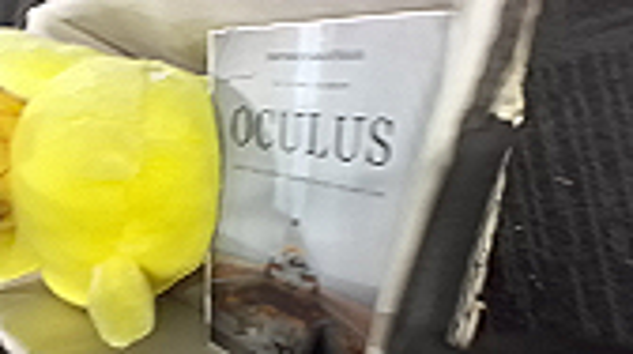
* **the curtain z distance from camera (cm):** not visible
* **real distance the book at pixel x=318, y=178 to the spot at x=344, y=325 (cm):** 9.7
